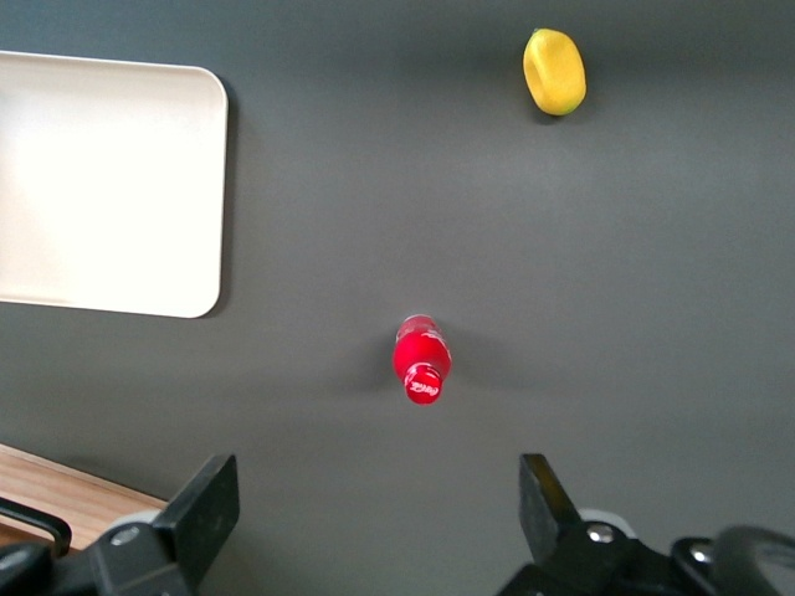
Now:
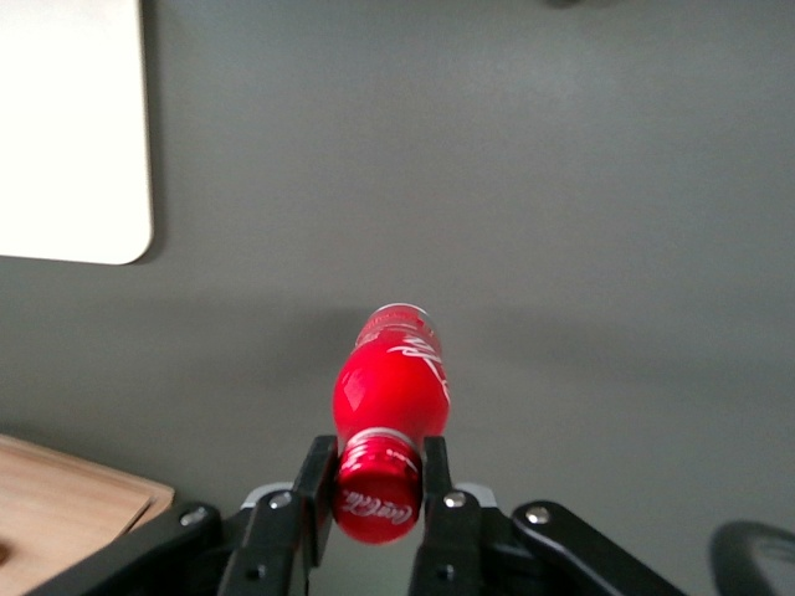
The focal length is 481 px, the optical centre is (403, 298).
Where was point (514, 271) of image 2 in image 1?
[516, 325]
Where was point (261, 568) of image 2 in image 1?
on the gripper
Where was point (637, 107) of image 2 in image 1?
[609, 196]
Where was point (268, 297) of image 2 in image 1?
[312, 346]
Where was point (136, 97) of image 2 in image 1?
[216, 186]
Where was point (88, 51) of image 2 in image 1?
[183, 153]
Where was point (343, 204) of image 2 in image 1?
[376, 270]
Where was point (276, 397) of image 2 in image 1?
[313, 434]
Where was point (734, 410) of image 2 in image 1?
[710, 447]
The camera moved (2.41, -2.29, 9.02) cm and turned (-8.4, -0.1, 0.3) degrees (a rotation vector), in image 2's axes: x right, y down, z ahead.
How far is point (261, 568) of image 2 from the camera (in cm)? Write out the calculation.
Match in image 1: it moves with the camera, so can't triangulate
Estimated depth ≈ 8.5 cm
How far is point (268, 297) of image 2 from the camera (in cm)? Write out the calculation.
Match in image 1: (312, 346)
Lens distortion: small
With the camera's turn undone = (312, 346) rotated by (8.4, 0.1, -0.3) degrees = (313, 276)
Disparity in x = 313 − 268 = 45 px
Pixels from centre = 313 − 403 = -90 px
Depth = (focal length × move right − pixels from centre × move ahead) / disparity = (481 × 2.41 − (-90) × 9.02) / 45 = (1159.21 − (-811.8)) / 45 = 1971.01 / 45 = 43.8 cm
